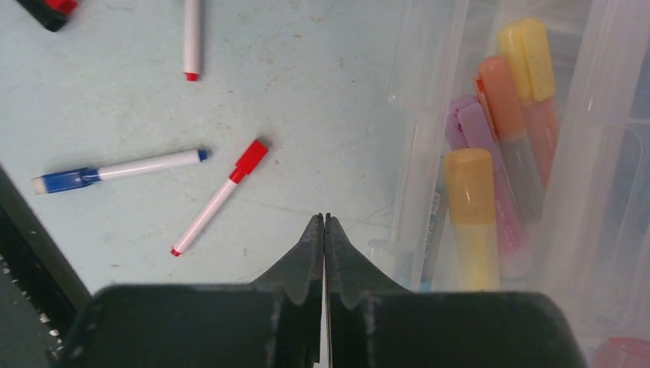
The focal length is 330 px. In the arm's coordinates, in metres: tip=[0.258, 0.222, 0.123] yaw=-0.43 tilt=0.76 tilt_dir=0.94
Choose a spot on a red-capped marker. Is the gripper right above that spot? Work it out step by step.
Red-capped marker: at (251, 157)
Spot straight below the gripper: (298, 184)
Error right in the image ~ -0.035 m
Error up in the image ~ 0.022 m
Image right, in the arm's axes = (cos(yaw), sin(yaw)) = (cos(-0.43), sin(-0.43)) = (0.909, -0.417)
Image up, in the arm's axes = (-sin(yaw), cos(yaw)) = (0.417, 0.909)
Move = error right * image right + error up * image up = -0.035 * (0.909, -0.417) + 0.022 * (0.417, 0.909) = (-0.023, 0.035) m
Target = tip + move = (0.258, 0.222) + (-0.023, 0.035) = (0.235, 0.257) m
Distance to move = sqrt((-0.023)**2 + 0.035**2) = 0.042 m
Lined up (within 0.02 m)? 0.042 >= 0.02, so no
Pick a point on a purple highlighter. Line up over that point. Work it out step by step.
Purple highlighter: at (467, 126)
Spot straight below the gripper: (298, 184)
Error right in the image ~ 0.075 m
Error up in the image ~ 0.043 m
Image right, in the arm's axes = (cos(yaw), sin(yaw)) = (cos(-0.43), sin(-0.43)) = (0.909, -0.417)
Image up, in the arm's axes = (-sin(yaw), cos(yaw)) = (0.417, 0.909)
Move = error right * image right + error up * image up = 0.075 * (0.909, -0.417) + 0.043 * (0.417, 0.909) = (0.086, 0.008) m
Target = tip + move = (0.258, 0.222) + (0.086, 0.008) = (0.344, 0.230) m
Distance to move = sqrt(0.086**2 + 0.008**2) = 0.086 m
Lined up already (within 0.02 m)? 0.086 >= 0.02, so no
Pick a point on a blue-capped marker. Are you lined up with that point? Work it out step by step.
Blue-capped marker: at (73, 179)
Spot straight below the gripper: (298, 184)
Error right in the image ~ -0.154 m
Error up in the image ~ 0.009 m
Image right, in the arm's axes = (cos(yaw), sin(yaw)) = (cos(-0.43), sin(-0.43)) = (0.909, -0.417)
Image up, in the arm's axes = (-sin(yaw), cos(yaw)) = (0.417, 0.909)
Move = error right * image right + error up * image up = -0.154 * (0.909, -0.417) + 0.009 * (0.417, 0.909) = (-0.136, 0.072) m
Target = tip + move = (0.258, 0.222) + (-0.136, 0.072) = (0.122, 0.294) m
Distance to move = sqrt((-0.136)**2 + 0.072**2) = 0.154 m
Lined up (within 0.02 m)? 0.154 >= 0.02, so no
